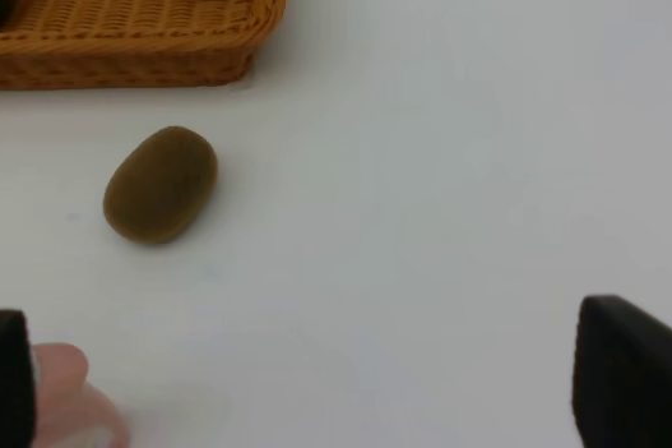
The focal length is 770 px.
gap fingertips the kiwi @ column 161, row 184 (mm)	344
fingertips → the orange-tan basket @ column 87, row 52 (mm)	419
